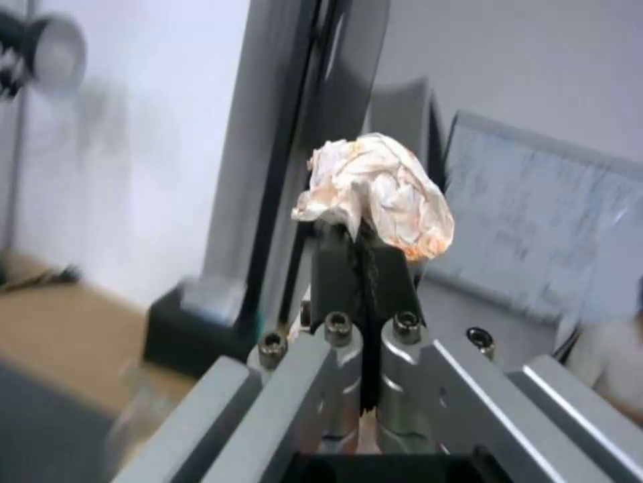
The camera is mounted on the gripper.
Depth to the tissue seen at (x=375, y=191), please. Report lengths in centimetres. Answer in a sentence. The distance from the camera to the tissue seen at (x=375, y=191) is 13.4 centimeters.
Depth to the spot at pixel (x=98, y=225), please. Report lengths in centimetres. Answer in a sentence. The distance from the camera to the spot at pixel (x=98, y=225) is 82.4 centimeters.
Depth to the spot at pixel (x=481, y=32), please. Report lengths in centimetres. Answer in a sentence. The distance from the camera to the spot at pixel (x=481, y=32) is 240.1 centimeters.
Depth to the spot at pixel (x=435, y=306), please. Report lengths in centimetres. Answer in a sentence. The distance from the camera to the spot at pixel (x=435, y=306) is 287.0 centimeters.
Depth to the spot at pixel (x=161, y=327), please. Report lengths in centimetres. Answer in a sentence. The distance from the camera to the spot at pixel (x=161, y=327) is 63.3 centimeters.
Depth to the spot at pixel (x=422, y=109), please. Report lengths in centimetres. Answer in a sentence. The distance from the camera to the spot at pixel (x=422, y=109) is 147.7 centimeters.
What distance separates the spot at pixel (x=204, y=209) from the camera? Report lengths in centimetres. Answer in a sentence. The spot at pixel (x=204, y=209) lies at roughly 76.7 centimeters from the camera.
